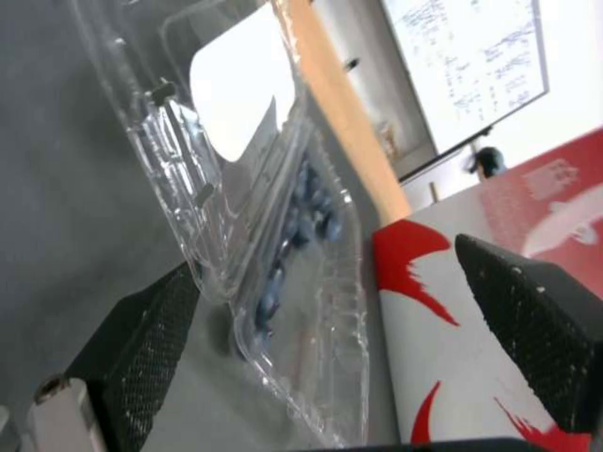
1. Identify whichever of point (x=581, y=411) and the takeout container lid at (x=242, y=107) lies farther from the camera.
the takeout container lid at (x=242, y=107)
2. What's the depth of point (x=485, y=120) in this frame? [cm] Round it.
roughly 272 cm
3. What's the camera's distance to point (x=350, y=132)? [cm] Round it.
roughly 52 cm
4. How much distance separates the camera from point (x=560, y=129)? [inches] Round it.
roughly 105 in
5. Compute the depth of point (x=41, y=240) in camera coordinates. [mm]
roughly 108 mm
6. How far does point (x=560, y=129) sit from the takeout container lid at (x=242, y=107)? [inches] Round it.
roughly 134 in
